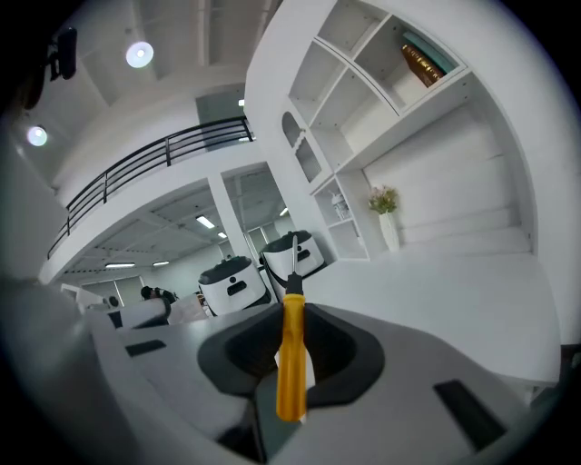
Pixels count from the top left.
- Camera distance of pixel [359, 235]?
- 102.1 cm.
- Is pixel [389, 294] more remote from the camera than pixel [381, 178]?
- No.
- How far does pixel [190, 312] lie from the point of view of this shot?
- 123.3 cm.
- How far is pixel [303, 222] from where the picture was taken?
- 182.5 cm.
